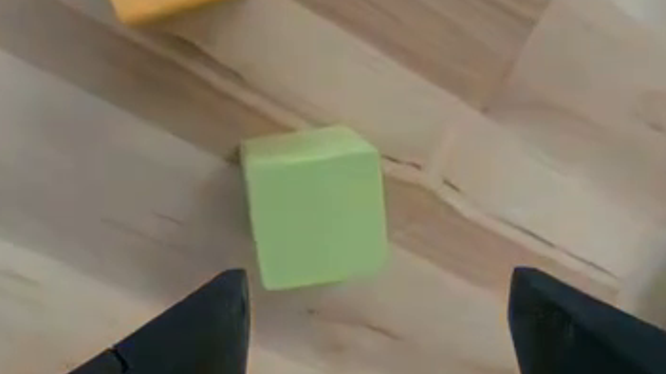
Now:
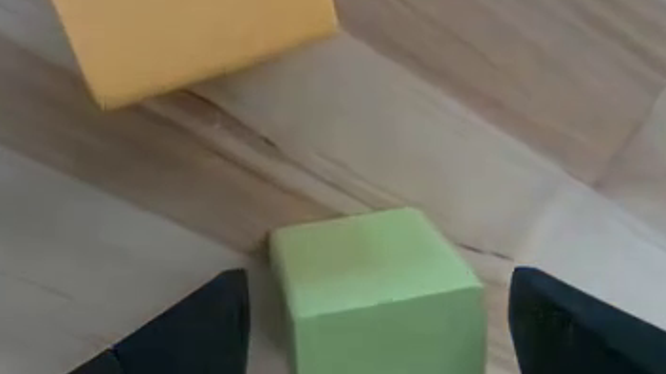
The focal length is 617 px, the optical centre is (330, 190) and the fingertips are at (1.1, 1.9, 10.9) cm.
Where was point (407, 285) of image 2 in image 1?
[326, 152]
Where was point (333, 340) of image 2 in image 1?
[276, 187]
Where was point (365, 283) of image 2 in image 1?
[300, 153]
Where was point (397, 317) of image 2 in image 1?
[319, 172]
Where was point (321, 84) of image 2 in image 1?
[270, 33]
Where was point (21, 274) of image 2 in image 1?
[66, 170]
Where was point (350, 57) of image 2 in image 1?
[288, 15]
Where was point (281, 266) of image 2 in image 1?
[245, 158]
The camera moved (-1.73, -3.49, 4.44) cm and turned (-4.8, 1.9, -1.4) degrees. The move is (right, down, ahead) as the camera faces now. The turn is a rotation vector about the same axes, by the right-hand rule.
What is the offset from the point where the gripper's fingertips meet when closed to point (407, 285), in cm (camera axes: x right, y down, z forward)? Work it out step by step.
Same point in image 1: (326, 152)
Lens distortion: small
With the camera's turn undone = (326, 152) rotated by (4.8, -1.9, 1.4) degrees = (307, 99)
Shift in y = 99 - 285 = -186 px
Pixels from centre = 99 - 190 = -91 px
Depth = (focal length · move down - pixels from centre · move ahead) / shift = (617 · (-3.49) - (-91) · 4.44) / (-186) = (-2153.33 - (-404.04)) / (-186) = -1749.29 / (-186) = 9.4 cm
Right of the camera = (x - centre x) · depth / focal length = (407 - 330) · 9.4 / 617 = 1.2 cm
Down from the camera = (y - centre y) · depth / focal length = (285 - 190) · 9.4 / 617 = 1.4 cm
From the fingertips = (right, down, depth) - fingertips = (1.2, 1.4, 9.4) - (1.1, 1.9, 10.9) = (0.1, -0.5, -1.5) cm
Between the fingers? yes
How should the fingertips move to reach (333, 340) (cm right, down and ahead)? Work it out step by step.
Same point in image 1: (276, 187)
Lens distortion: small
With the camera's turn undone = (276, 187) rotated by (4.8, -1.9, 1.4) degrees = (256, 133)
Shift in y = 133 - 340 = -207 px
Pixels from centre = 133 - 190 = -57 px
Depth = (focal length · move down - pixels from centre · move ahead) / shift = (617 · (-3.49) - (-57) · 4.44) / (-207) = (-2153.33 - (-253.08)) / (-207) = -1900.25 / (-207) = 9.2 cm
Right of the camera = (x - centre x) · depth / focal length = (333 - 330) · 9.2 / 617 = 0.0 cm
Down from the camera = (y - centre y) · depth / focal length = (340 - 190) · 9.2 / 617 = 2.2 cm
From the fingertips = (right, down, depth) - fingertips = (0.0, 2.2, 9.2) - (1.1, 1.9, 10.9) = (-1.1, 0.3, -1.7) cm
Between the fingers? yes
